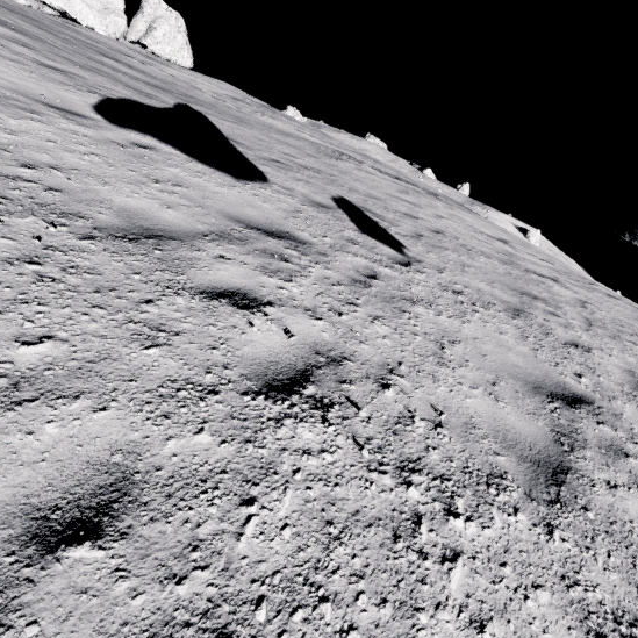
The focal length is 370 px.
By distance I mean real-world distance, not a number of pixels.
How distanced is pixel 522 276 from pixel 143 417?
31.7 ft

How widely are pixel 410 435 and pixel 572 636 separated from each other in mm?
1287

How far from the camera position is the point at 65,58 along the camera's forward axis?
372 inches

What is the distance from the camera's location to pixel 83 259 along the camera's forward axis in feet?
9.72

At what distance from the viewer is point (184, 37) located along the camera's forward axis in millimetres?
46329

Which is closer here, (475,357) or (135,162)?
(475,357)

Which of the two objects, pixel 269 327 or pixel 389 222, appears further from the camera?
pixel 389 222

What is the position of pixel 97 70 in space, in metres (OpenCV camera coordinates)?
(-5.85, -6.60, 9.99)

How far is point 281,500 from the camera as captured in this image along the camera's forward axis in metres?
1.93

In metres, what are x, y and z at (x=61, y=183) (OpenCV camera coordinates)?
(-2.59, -1.38, 3.86)

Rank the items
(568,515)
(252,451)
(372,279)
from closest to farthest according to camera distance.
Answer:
(252,451) → (568,515) → (372,279)

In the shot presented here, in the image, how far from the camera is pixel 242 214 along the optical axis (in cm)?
514

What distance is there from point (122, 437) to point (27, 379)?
58 cm

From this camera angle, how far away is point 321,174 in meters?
10.6

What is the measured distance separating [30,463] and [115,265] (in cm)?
178

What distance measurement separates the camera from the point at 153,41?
4417 centimetres

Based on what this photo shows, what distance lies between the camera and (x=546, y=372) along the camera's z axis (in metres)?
4.62

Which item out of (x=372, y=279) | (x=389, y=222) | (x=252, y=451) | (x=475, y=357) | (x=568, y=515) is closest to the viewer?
(x=252, y=451)

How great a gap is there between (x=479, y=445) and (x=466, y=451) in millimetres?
188

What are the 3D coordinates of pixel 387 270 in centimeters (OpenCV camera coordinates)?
(106, -75, 560)

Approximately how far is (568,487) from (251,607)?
2606mm

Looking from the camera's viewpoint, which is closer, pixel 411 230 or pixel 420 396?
pixel 420 396

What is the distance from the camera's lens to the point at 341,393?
9.17ft
